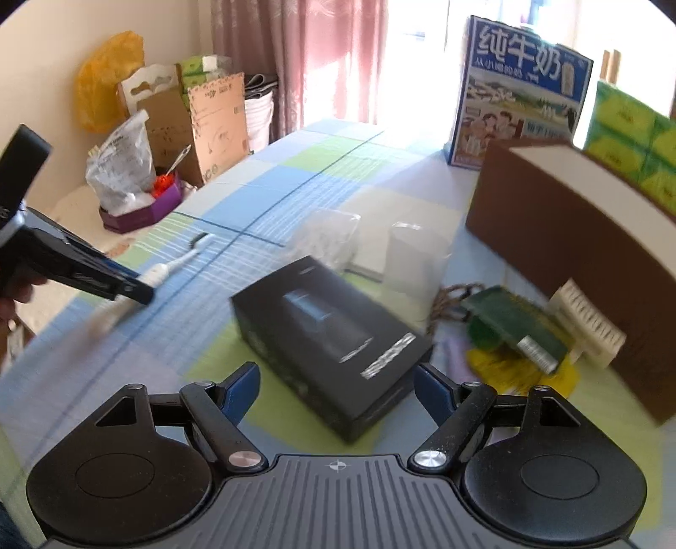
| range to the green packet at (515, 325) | 212 millimeters |
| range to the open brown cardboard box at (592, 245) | 216 millimeters |
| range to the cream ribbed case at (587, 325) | 213 millimeters |
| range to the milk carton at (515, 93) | 373 millimeters |
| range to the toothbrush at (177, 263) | 297 millimeters |
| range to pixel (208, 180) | 1029 millimeters |
